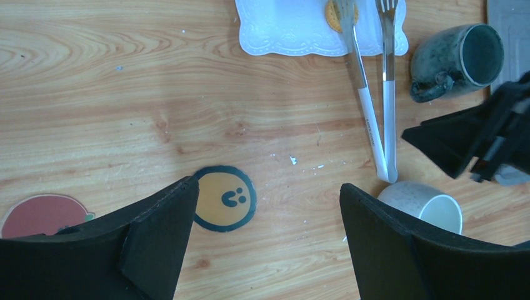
Robot self-check: advance 6 inches in gripper direction; still short of the grey mug?
Answer: Yes
How far do the fingertips need to slide left or right to match up with the grey mug?
Answer: 9.1 inches right
